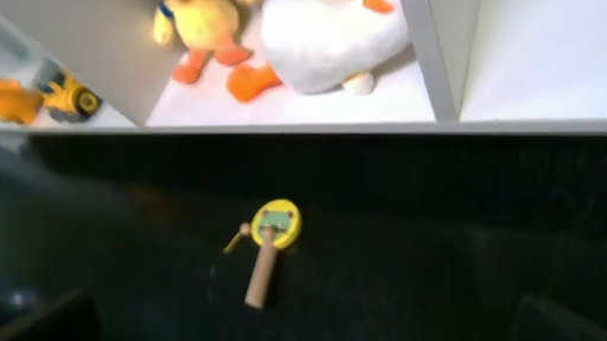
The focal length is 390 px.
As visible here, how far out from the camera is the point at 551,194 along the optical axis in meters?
0.285

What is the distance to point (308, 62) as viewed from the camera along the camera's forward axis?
269mm

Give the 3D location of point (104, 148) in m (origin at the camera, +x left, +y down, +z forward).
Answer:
(0.335, -0.037, 0.630)

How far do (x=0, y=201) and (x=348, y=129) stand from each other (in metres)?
0.758

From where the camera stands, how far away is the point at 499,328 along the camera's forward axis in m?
0.258

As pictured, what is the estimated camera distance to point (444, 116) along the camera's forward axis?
244mm

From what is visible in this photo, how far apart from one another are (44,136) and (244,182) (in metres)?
0.597

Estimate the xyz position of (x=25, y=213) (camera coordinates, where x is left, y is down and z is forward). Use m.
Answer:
(0.488, 0.075, 0.643)

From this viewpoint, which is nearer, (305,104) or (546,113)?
(546,113)

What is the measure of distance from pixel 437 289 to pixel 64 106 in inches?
18.06

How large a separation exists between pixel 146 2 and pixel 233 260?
28.8cm

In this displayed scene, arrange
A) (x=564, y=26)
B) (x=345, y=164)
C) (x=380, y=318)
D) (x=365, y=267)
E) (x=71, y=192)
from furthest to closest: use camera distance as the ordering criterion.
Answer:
(x=71, y=192) → (x=345, y=164) → (x=365, y=267) → (x=380, y=318) → (x=564, y=26)

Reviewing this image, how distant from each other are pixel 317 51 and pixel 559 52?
14.5cm

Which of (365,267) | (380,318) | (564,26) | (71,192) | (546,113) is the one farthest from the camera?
(71,192)

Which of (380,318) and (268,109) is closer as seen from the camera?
(380,318)

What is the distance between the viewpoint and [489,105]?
239 mm

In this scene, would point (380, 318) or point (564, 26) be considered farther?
point (380, 318)

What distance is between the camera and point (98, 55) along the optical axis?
36.1cm

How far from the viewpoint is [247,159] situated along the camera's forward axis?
1.476 feet

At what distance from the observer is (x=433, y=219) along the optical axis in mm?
314

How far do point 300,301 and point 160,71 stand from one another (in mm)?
289

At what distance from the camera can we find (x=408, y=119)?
26.1 centimetres

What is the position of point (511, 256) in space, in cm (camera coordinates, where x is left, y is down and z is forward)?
(-14.6, 6.1, 27.6)
